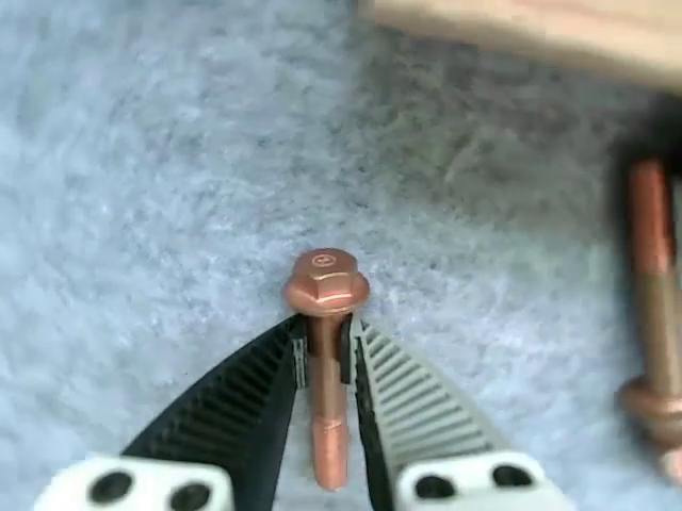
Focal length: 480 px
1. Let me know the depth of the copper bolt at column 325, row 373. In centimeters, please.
11.7
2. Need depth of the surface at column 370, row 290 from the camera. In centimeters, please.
11.0
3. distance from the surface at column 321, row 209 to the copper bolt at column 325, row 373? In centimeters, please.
4.1
